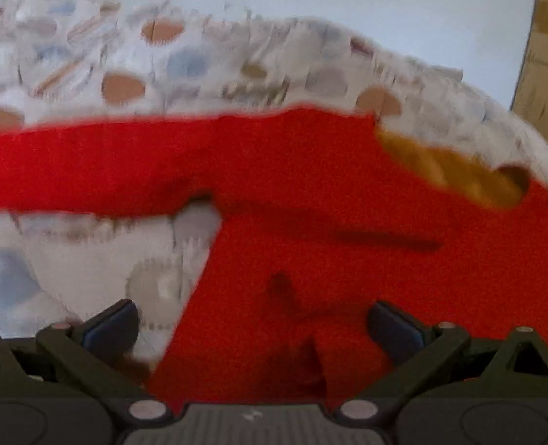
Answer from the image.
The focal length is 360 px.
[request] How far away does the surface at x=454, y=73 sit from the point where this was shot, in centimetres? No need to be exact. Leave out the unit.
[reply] 100
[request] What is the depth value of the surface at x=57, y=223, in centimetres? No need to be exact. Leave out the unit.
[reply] 18
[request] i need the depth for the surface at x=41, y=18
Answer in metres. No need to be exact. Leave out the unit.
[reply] 0.42
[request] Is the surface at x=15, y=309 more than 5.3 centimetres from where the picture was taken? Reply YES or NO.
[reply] YES
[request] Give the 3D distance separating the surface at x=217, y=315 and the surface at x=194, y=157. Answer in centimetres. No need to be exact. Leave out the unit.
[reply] 13
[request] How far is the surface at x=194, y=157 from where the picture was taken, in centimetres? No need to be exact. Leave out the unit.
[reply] 24
